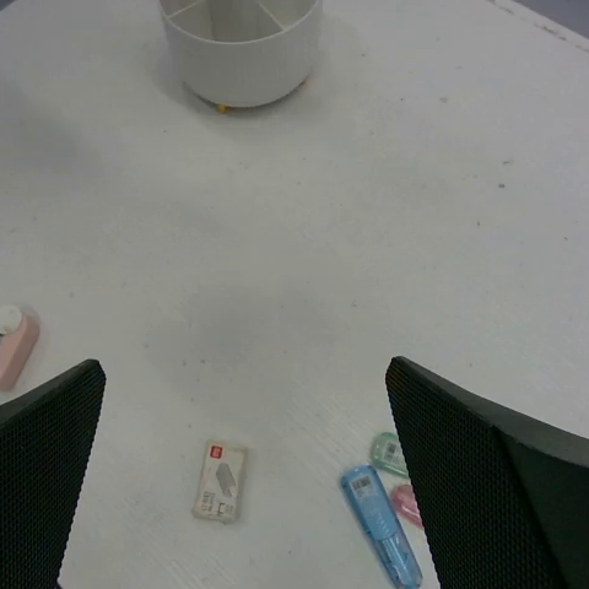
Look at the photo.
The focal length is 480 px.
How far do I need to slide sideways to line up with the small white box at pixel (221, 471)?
left: 0.7 in
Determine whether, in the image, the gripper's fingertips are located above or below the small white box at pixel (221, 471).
above
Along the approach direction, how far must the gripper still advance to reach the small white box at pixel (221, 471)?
~1.9 in
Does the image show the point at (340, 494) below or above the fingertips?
below
